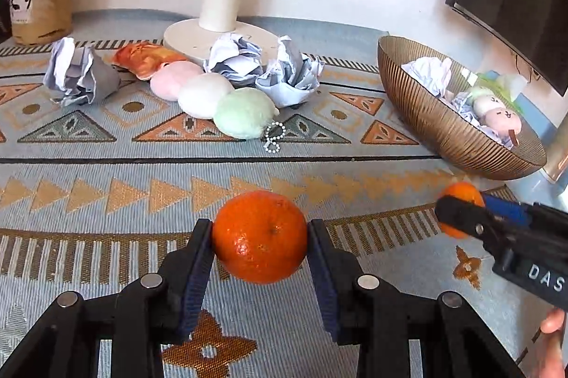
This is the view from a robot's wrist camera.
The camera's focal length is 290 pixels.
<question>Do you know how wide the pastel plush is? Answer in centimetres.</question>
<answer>4.0 centimetres</answer>
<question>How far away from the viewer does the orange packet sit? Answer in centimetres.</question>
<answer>24.1 centimetres</answer>
